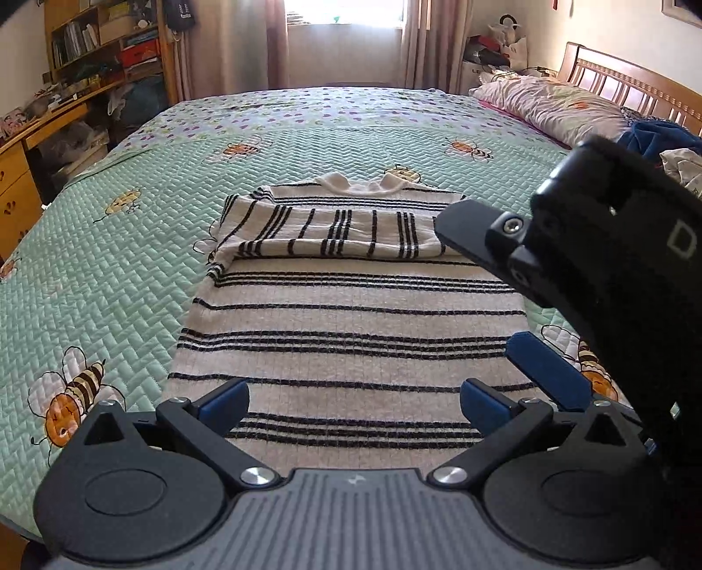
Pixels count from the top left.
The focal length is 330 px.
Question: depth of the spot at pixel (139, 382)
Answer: 0.288 m

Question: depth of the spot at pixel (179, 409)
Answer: 0.087 m

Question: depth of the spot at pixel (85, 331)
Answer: 0.328 m

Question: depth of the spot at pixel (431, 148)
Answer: 0.774 m

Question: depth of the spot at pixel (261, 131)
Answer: 0.856 m

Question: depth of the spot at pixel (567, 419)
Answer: 0.082 m

